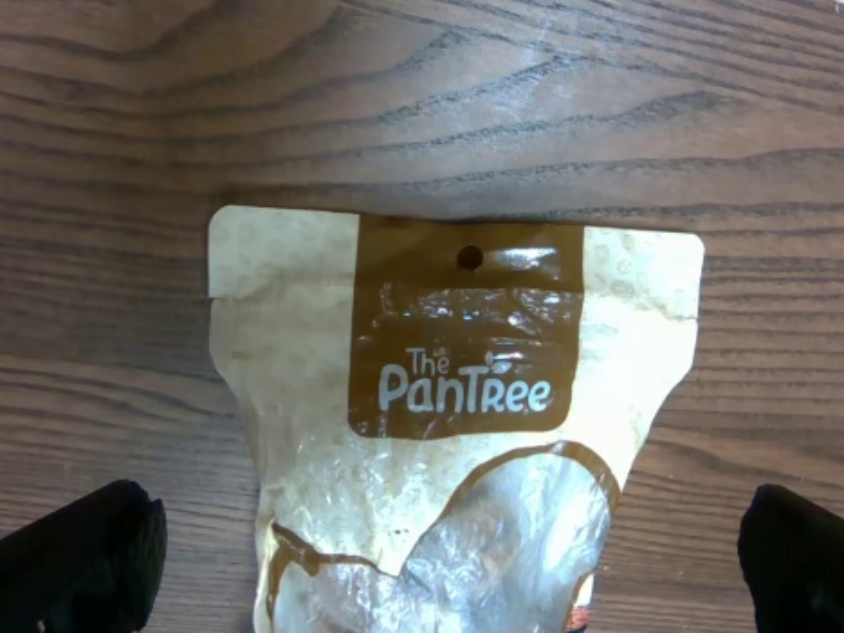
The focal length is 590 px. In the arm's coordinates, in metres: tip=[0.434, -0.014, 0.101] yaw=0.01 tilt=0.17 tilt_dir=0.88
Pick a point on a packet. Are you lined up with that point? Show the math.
Packet: at (453, 359)
Where the gripper would land: (400, 336)
Gap right in the picture: about 0.015 m
Gap up in the picture: about -0.006 m
Picture right, in the arm's axes = (cos(yaw), sin(yaw)) = (cos(0.01), sin(0.01)) = (1.000, 0.010)
Picture up, in the arm's axes = (-sin(yaw), cos(yaw)) = (-0.010, 1.000)
Move = gap right * picture right + gap up * picture up = 0.015 * (1.000, 0.010) + (-0.006) * (-0.010, 1.000) = (0.015, -0.006) m
Goal = tip + move = (0.434, -0.014) + (0.015, -0.006) = (0.449, -0.020) m
Length of the move = sqrt(0.015^2 + (-0.006)^2) = 0.016 m
Lined up (within 0.02 m)? 0.016 < 0.02, so yes
